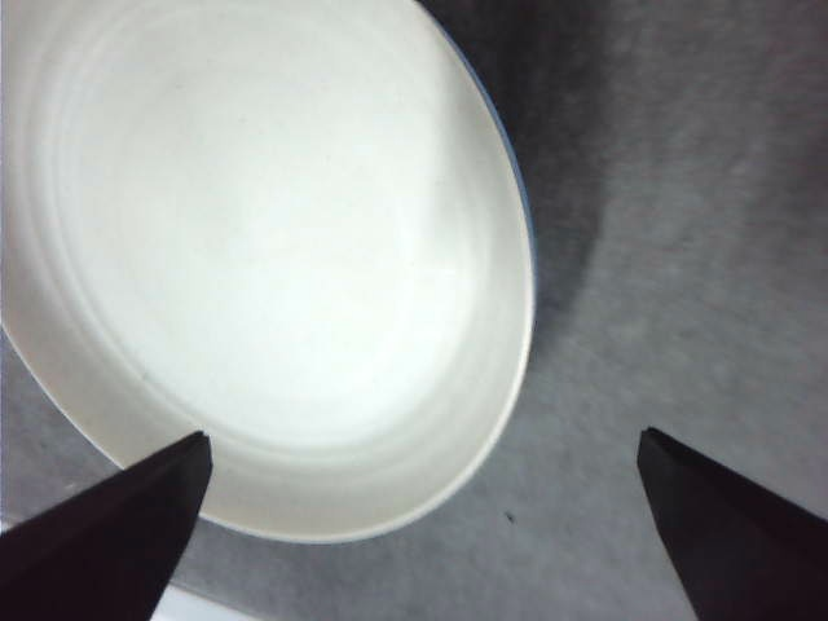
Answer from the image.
Prompt: sideways + vertical offset from gripper axis to the white plate @ (260, 259)
A rough figure will do.
Response: 0.06 m to the left; 0.01 m up.

Prompt: Along the gripper's pointing direction, how far is the fingertip plane from the white plate @ (260, 259)? A rough figure will do.
Response: 0.10 m.

